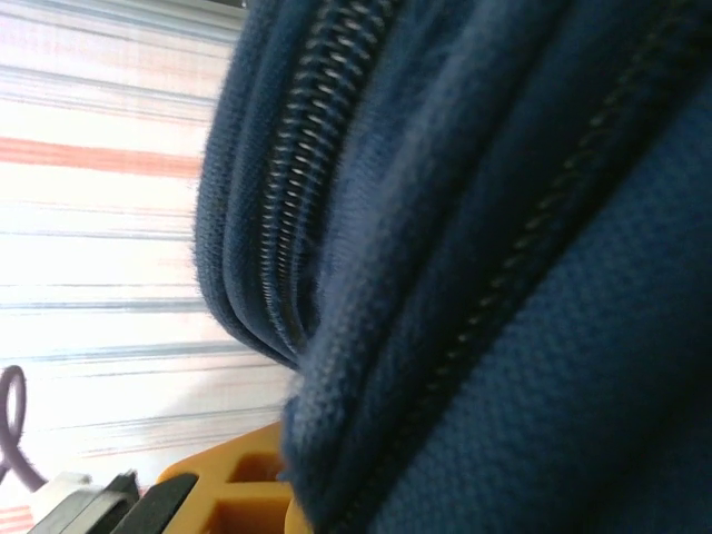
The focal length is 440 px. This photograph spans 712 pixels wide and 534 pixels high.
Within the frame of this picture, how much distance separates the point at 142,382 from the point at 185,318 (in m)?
0.12

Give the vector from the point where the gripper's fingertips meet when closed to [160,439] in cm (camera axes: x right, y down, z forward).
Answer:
(-31.7, 24.4, 59.8)

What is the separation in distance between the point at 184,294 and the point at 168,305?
0.096 feet

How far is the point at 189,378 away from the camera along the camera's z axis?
27.98 inches

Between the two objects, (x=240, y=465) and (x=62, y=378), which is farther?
(x=62, y=378)

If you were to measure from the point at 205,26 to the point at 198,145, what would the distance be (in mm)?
187

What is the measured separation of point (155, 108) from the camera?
66.1 cm

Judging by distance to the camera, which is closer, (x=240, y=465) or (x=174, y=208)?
(x=240, y=465)

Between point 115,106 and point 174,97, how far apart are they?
85mm

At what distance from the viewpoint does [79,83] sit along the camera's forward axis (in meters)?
0.62

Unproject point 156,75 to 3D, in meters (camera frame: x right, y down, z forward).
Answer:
(-0.309, -0.292, 0.659)

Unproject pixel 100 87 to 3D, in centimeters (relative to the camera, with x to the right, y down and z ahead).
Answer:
(-37.7, -26.1, 63.0)

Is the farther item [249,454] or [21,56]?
[21,56]

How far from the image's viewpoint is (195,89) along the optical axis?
0.68 metres

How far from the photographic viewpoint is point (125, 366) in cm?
67.5

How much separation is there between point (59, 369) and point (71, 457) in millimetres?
134

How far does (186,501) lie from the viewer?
58 mm

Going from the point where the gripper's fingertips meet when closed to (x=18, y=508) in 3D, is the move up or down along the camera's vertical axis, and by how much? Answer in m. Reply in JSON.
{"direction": "down", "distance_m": 0.315}

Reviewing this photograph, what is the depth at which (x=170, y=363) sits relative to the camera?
700 mm

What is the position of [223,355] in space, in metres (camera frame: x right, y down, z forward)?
(-0.227, 0.151, 0.731)

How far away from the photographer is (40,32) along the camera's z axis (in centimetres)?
59.5

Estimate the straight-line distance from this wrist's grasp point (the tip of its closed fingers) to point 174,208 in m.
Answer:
0.69

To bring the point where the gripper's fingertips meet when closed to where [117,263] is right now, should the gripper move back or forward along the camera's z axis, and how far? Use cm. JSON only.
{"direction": "forward", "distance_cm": 57.9}

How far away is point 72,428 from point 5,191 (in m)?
0.36

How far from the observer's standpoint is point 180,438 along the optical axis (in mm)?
702
